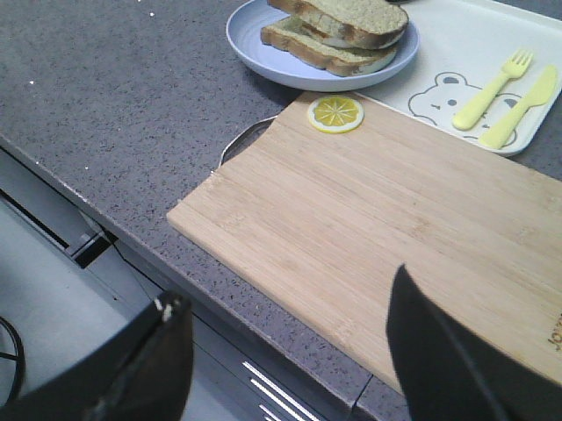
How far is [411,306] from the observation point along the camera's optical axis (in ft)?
0.320

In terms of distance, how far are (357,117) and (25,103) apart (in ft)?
1.266

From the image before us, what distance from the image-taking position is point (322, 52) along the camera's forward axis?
1.565 feet

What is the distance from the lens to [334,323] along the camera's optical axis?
0.320 m

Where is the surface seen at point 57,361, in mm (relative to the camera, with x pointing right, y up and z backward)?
(-602, -441, -1191)

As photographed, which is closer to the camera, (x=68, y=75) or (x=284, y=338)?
(x=284, y=338)

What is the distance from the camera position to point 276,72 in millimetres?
453

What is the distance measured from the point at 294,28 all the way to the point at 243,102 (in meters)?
0.108

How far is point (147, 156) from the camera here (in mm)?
450

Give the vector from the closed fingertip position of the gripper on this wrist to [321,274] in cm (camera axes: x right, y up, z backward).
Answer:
(3.2, -2.7, -22.8)

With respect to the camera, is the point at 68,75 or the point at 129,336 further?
the point at 68,75

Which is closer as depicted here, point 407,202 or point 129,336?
point 129,336

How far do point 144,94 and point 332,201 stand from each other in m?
0.272

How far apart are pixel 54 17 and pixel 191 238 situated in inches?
17.84

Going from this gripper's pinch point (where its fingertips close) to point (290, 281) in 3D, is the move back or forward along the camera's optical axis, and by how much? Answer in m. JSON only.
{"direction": "forward", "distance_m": 0.225}

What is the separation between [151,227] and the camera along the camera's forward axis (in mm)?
395

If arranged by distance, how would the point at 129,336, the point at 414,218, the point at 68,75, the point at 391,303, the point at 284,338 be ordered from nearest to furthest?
the point at 129,336 < the point at 391,303 < the point at 284,338 < the point at 414,218 < the point at 68,75

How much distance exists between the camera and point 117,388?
71mm

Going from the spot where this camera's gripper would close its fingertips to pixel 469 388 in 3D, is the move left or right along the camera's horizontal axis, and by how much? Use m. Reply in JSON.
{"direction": "right", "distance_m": 0.027}

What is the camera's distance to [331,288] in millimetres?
336

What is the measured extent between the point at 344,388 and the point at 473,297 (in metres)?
0.117

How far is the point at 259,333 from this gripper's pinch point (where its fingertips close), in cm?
22.7

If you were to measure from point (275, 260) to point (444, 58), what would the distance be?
1.130 feet

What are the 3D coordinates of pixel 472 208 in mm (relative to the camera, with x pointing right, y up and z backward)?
(167, -7, -375)

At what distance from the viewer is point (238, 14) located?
530 mm

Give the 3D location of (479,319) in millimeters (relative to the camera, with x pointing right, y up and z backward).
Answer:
(145, -86, -315)

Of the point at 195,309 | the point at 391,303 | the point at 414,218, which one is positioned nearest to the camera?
the point at 391,303
